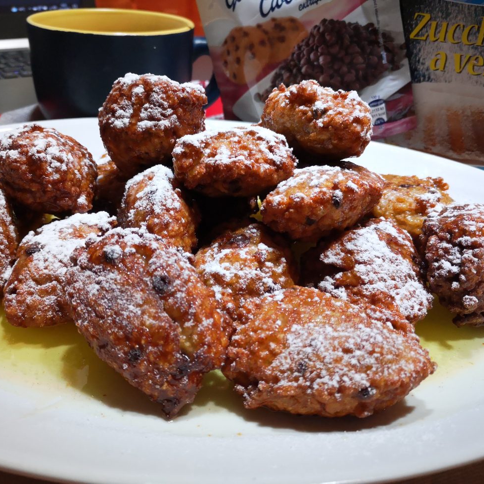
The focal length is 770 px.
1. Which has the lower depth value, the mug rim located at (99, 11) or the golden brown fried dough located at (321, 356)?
The golden brown fried dough.
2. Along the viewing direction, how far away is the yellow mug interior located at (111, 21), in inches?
16.6 inches.
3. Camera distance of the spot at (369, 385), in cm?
22.6 centimetres.
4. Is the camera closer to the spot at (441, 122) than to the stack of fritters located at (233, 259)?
No.
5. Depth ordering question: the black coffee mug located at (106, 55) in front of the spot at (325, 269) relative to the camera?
No.
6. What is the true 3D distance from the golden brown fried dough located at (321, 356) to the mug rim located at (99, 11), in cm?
26.7 centimetres.
